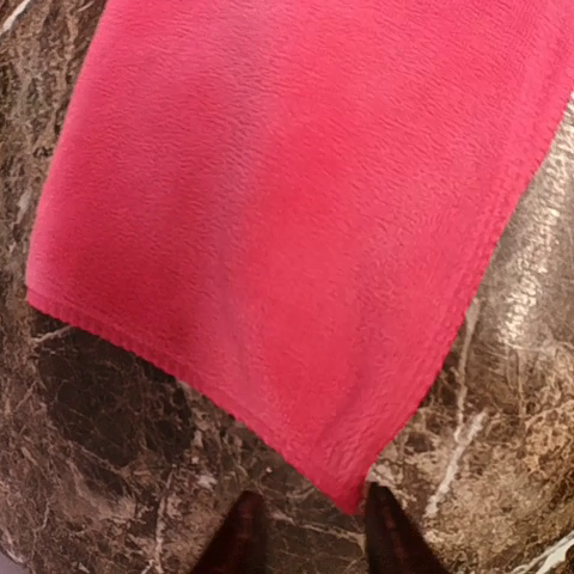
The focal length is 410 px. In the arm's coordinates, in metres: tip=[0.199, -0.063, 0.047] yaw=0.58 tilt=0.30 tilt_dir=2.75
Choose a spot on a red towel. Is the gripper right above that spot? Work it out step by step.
Red towel: at (286, 184)
Where the gripper would land: (331, 446)
Offset right in the image ≈ -0.013 m
Offset up in the image ≈ 0.078 m
Image right, in the arm's axes = (cos(yaw), sin(yaw)) = (cos(0.58), sin(0.58)) = (0.836, 0.548)
Image up, in the arm's axes = (-sin(yaw), cos(yaw)) = (-0.548, 0.836)
Move = offset right × image right + offset up × image up = -0.013 × (0.836, 0.548) + 0.078 × (-0.548, 0.836) = (-0.054, 0.058) m
Target = tip + move = (0.199, -0.063) + (-0.054, 0.058) = (0.145, -0.005) m
Length of the move = √((-0.054)² + 0.058²) = 0.079 m
Lined up (within 0.02 m)? 0.079 ≥ 0.02, so no
